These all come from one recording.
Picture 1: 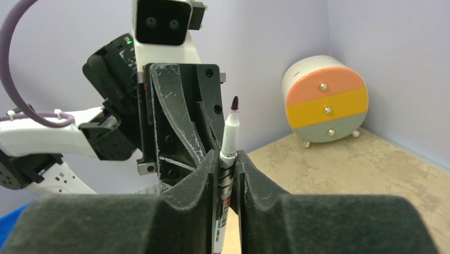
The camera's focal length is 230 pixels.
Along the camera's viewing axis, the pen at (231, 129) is 122 mm out.
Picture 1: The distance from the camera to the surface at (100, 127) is 285 mm.
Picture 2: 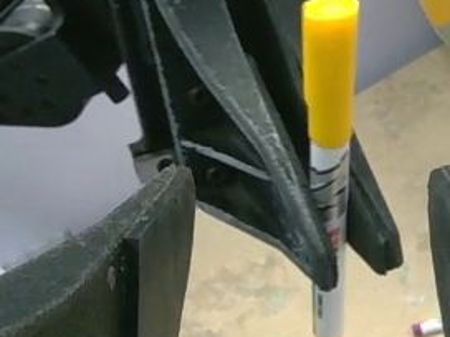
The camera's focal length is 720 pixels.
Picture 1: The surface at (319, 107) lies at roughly 665 mm from the camera.
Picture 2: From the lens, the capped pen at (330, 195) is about 191 mm away.
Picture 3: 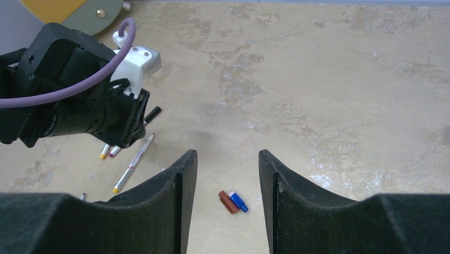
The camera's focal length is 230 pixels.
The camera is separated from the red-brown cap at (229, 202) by 374 mm.
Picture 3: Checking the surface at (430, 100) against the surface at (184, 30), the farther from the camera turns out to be the surface at (184, 30).
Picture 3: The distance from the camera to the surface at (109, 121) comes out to 328 mm.
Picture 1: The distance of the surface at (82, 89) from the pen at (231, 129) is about 678 mm.
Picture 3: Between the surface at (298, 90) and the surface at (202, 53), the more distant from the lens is the surface at (202, 53).
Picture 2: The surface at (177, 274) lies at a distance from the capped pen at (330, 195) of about 68 mm.
